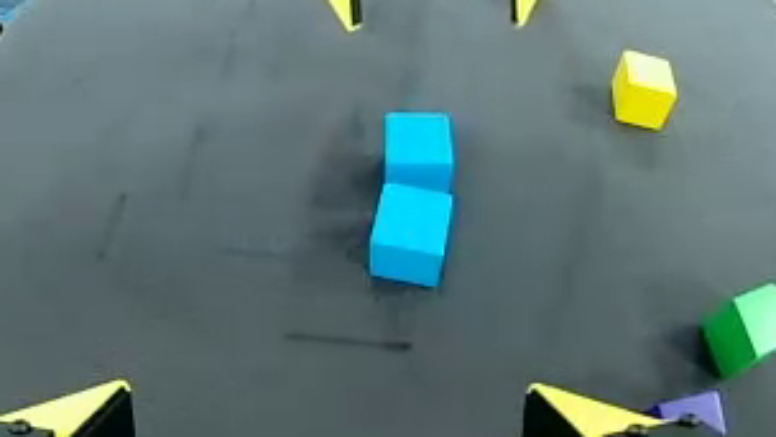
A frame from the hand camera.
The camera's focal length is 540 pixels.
Distance to the camera of the yellow cube at (644, 80), compared with the green cube at (751, 325): farther.
To get the small light blue cube at (412, 221) to the position of the yellow cube at (644, 80), move it in camera terms 5.5 inches right, 2.9 inches up and 1.5 inches forward.
In this photo, the way the green cube at (751, 325) must go, left or right, to reach the small light blue cube at (412, 221) is left.
The way the green cube at (751, 325) must go, vertically in the frame, to land at the yellow cube at (644, 80) is up.
